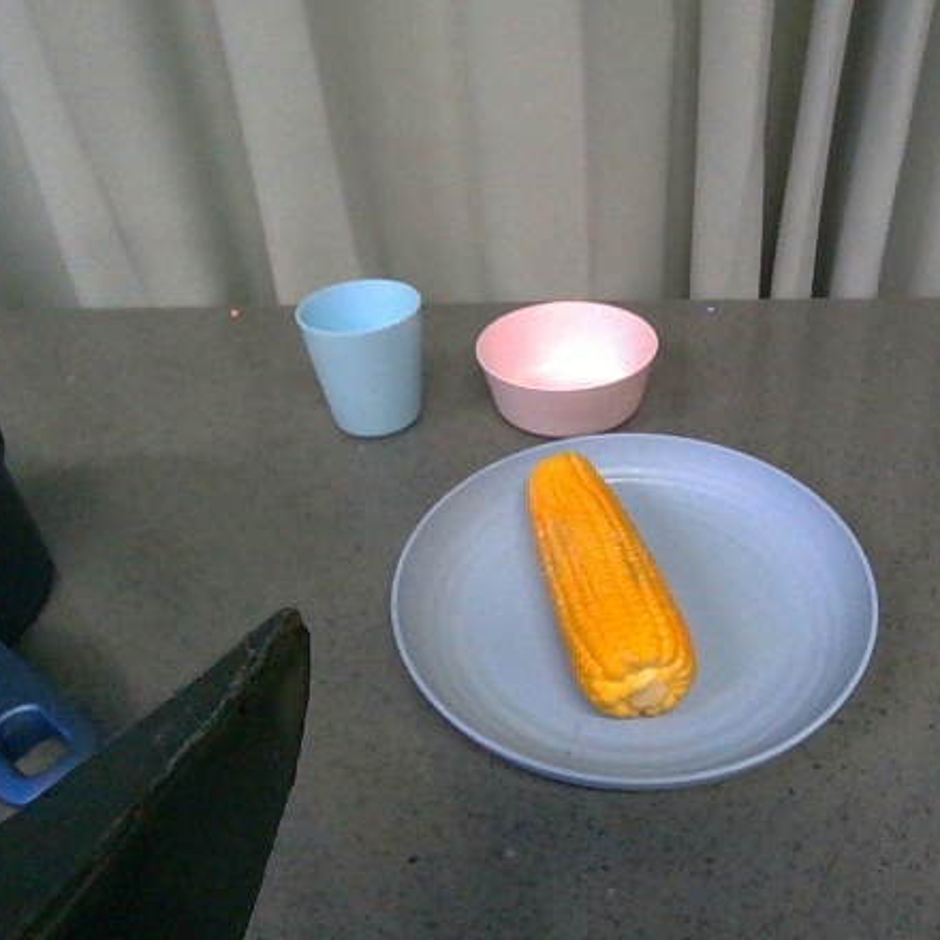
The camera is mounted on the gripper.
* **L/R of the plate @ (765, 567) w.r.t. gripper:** Right.
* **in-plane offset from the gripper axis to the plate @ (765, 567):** 82 mm right; 207 mm down.
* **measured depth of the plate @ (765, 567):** 437 mm.
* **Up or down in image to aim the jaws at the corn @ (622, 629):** Down.
